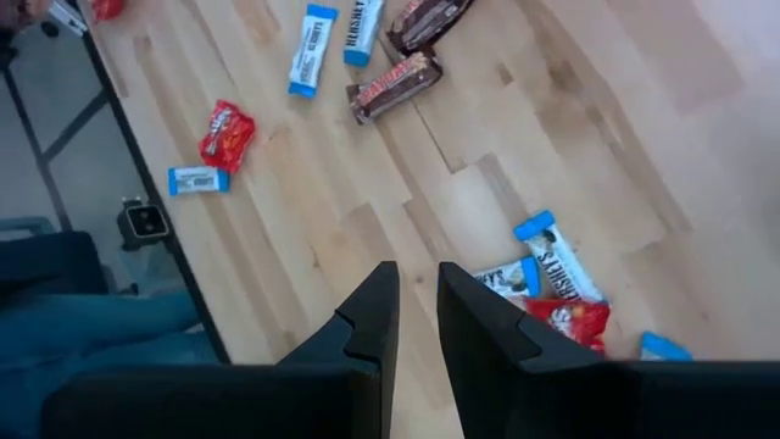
Sweeping across the image from its left edge, which of the red pack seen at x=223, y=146 or the dark brown candy bar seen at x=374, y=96 would the gripper draw level with first? -> the red pack
After turning the image a quarter turn counterclockwise, would the dark brown candy bar sit below or above the red pack? -> above
